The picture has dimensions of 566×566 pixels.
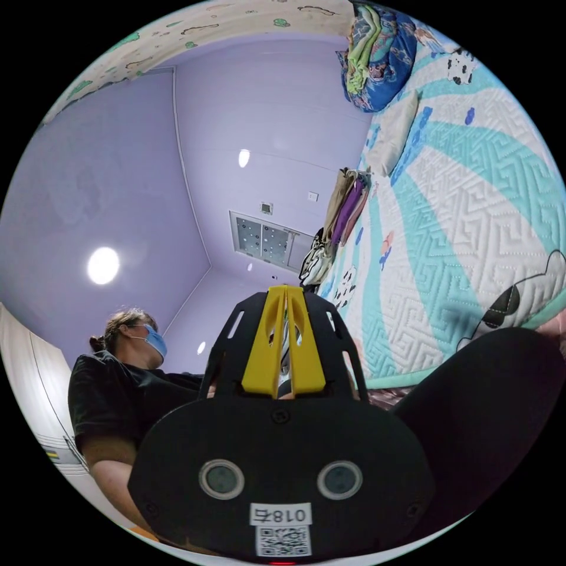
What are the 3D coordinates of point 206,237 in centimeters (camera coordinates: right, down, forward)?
(-144.8, -99.1, 291.4)

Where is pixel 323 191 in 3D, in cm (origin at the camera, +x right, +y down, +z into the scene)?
(42.7, -102.4, 153.7)

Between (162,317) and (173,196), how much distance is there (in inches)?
81.92

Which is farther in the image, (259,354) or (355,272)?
(355,272)

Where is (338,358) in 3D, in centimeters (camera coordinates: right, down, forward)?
(2.5, 3.1, 6.9)

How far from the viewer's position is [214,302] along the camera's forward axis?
10.470ft

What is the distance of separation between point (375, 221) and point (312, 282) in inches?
28.01

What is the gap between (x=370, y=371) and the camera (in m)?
0.230

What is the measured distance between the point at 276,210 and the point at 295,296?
6.892 ft

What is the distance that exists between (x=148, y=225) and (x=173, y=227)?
0.492m

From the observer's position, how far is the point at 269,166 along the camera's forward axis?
59.57 inches

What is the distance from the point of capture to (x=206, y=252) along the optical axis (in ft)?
10.713

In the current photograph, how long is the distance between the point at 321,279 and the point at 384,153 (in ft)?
2.601

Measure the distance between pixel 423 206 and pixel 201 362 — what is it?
3237 millimetres

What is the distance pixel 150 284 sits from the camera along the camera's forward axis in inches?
83.44

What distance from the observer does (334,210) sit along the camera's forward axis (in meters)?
0.713

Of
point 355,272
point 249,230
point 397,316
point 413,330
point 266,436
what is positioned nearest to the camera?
point 266,436

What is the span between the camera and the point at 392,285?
214mm

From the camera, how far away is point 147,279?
6.616 ft

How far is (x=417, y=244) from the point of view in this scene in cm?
16.9

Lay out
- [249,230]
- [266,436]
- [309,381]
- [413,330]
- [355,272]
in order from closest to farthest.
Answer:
[266,436], [309,381], [413,330], [355,272], [249,230]

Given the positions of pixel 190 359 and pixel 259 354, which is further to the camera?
pixel 190 359

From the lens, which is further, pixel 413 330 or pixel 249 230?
pixel 249 230
